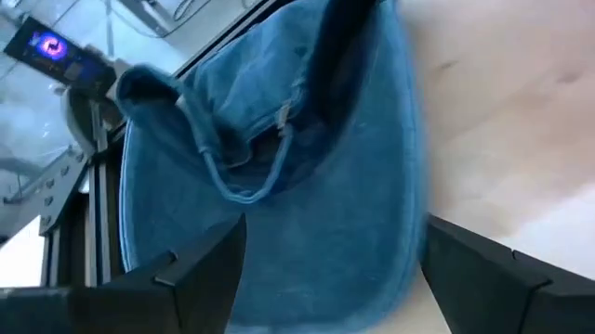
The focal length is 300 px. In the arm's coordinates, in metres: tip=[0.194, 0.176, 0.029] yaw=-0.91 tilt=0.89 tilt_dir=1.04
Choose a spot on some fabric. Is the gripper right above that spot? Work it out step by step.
Fabric: pixel (336, 221)
Going straight down, the gripper lands at: (347, 237)
Gap right in the picture ~ -0.005 m
Gap up in the picture ~ 0.009 m
Picture right, in the arm's axes = (cos(yaw), sin(yaw)) = (cos(-0.91), sin(-0.91)) = (0.614, -0.790)
Picture up, in the arm's axes = (-sin(yaw), cos(yaw)) = (0.790, 0.614)
Move = gap right * picture right + gap up * picture up = -0.005 * (0.614, -0.790) + 0.009 * (0.790, 0.614) = (0.004, 0.009) m
Goal = tip + move = (0.194, 0.176) + (0.004, 0.009) = (0.198, 0.185) m
Length of the move = sqrt(0.004**2 + 0.009**2) = 0.010 m
Lined up (within 0.02 m)? 0.010 < 0.02, so yes
